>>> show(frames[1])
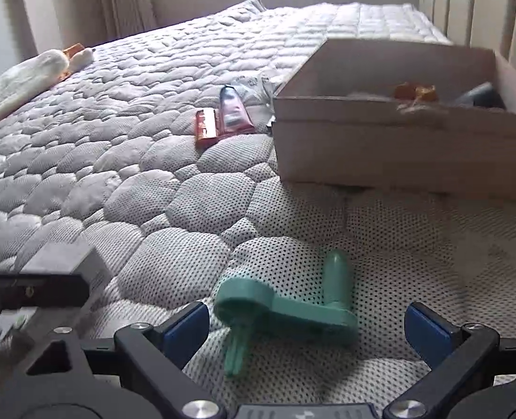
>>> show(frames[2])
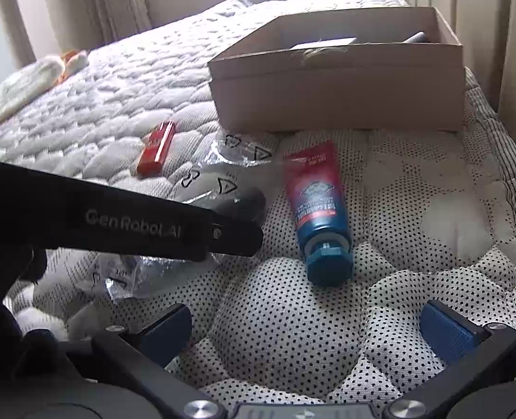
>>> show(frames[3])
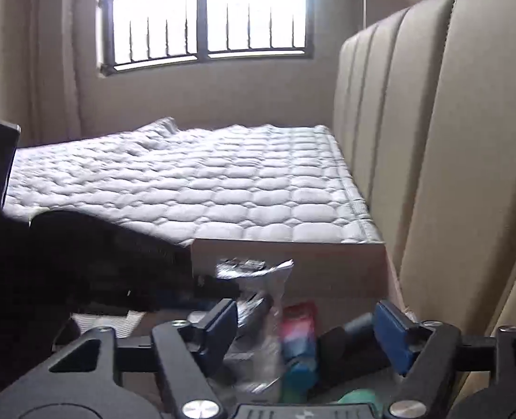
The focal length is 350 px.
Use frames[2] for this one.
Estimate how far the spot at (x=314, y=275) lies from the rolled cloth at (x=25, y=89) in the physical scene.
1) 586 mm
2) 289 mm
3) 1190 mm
3
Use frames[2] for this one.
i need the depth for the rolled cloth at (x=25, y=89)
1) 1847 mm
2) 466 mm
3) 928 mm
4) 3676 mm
3
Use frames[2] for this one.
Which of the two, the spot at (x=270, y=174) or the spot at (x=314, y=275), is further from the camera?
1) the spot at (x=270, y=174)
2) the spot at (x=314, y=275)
1
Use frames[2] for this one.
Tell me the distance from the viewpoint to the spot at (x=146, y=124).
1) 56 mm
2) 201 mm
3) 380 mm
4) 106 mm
3
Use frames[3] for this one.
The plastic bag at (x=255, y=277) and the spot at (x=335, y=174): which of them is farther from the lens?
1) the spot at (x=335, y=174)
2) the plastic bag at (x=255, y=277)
1
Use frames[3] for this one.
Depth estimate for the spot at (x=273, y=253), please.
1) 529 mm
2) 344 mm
2
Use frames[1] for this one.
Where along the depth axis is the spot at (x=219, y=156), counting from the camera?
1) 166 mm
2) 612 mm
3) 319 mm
3
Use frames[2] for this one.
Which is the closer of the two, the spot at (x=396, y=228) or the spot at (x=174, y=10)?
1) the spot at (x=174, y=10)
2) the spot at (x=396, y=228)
2
